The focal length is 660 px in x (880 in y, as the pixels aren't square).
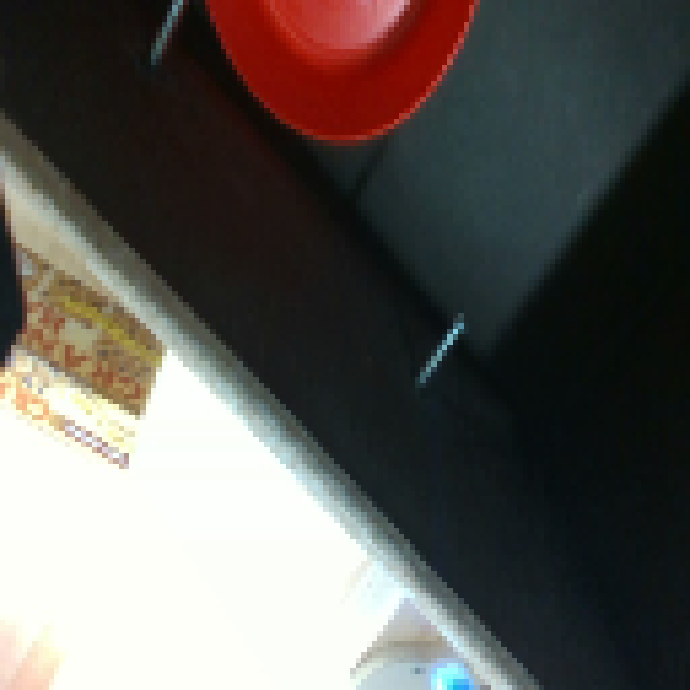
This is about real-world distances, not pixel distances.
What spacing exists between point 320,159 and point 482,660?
0.199 meters

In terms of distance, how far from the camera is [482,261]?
34.3 centimetres

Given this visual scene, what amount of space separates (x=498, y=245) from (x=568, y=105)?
5.9 centimetres

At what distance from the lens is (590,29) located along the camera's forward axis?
307 millimetres

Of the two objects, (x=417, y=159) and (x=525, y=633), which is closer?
(x=525, y=633)

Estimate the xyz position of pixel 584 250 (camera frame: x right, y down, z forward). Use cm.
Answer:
(12.2, -3.5, 34.1)

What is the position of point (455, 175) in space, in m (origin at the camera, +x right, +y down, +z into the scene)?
(0.054, -0.062, 0.330)

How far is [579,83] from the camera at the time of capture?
31.6 centimetres

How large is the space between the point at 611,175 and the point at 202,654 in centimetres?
50.1

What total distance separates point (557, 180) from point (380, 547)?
21.3cm

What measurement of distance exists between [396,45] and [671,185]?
0.145m

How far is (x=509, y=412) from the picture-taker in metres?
0.360

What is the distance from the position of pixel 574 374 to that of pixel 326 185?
153 millimetres

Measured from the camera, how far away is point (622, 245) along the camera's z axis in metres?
0.338

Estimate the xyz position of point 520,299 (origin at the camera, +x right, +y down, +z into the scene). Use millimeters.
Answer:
(91, -17, 349)

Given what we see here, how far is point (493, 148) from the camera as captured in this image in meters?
0.327

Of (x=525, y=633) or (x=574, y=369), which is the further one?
(x=574, y=369)

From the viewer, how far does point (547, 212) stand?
13.24 inches

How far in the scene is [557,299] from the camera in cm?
34.9

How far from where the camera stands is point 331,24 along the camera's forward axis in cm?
29.5
